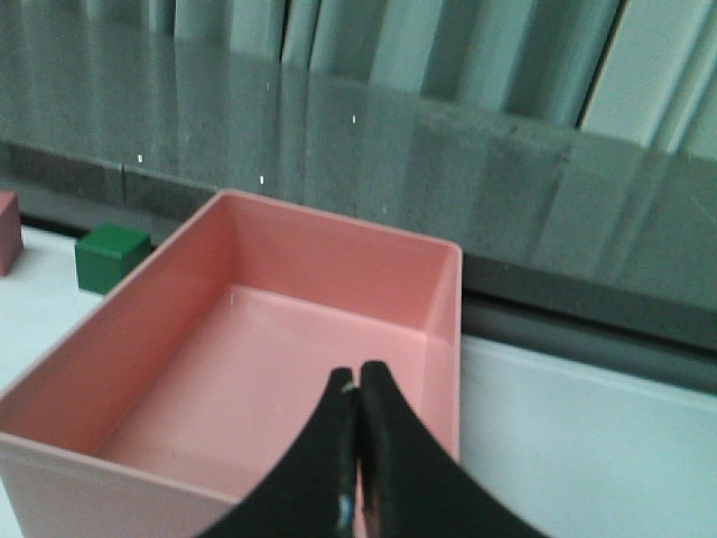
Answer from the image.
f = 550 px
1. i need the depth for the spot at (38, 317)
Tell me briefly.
The depth is 19.3 inches.
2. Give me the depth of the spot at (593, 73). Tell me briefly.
Maybe 41.1 inches.
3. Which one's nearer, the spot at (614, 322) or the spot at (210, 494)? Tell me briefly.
It's the spot at (210, 494).
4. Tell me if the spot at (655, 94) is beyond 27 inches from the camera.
yep
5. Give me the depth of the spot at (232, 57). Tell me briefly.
Roughly 42.0 inches from the viewpoint.
